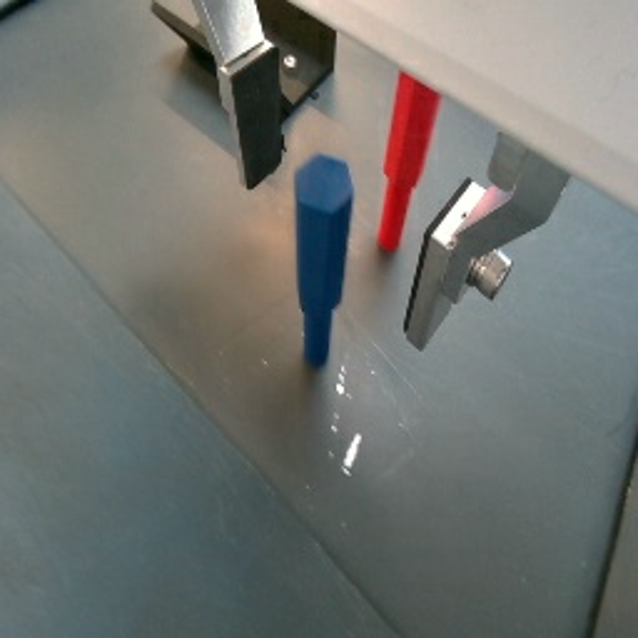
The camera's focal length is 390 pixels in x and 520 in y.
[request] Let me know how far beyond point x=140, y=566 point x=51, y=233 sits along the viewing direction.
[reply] Point x=51, y=233 sits 0.130 m further back.
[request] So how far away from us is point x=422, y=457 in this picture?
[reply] Roughly 0.203 m from the viewpoint.
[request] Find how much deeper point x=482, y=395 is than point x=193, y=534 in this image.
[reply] Point x=482, y=395 sits 0.069 m further back.
